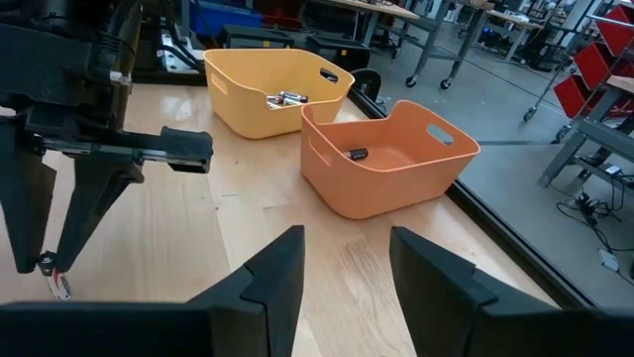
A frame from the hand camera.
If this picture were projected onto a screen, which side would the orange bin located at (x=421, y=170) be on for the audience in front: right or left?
right
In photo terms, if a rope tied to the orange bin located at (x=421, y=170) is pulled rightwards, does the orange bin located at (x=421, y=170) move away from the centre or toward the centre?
away from the centre
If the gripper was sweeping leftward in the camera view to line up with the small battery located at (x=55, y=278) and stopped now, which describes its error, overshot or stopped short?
stopped short
